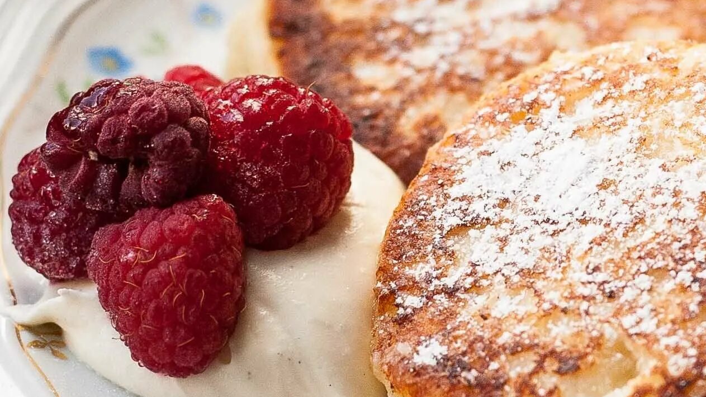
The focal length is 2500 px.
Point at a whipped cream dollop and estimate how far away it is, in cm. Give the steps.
Pixel: (271, 331)
Endpoints: (96, 371), (370, 297)
Span in pixels = √((370 − 96)² + (371 − 297)²) = 284 px
Real span ≈ 3.3 cm
Distance = focal length × real span ÷ span in pixels = 2500 × 3.3 ÷ 284 = 29.0 cm
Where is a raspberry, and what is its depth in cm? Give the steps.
Pixel: (277, 159)
Endpoints: (252, 75), (301, 240)
Span in pixels = √((301 − 252)² + (240 − 75)²) = 172 px
Real span ≈ 2.0 cm
Distance = focal length × real span ÷ span in pixels = 2500 × 2.0 ÷ 172 = 29.1 cm
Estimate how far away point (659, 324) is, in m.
0.276
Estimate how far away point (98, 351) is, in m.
0.289
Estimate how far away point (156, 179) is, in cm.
28.1
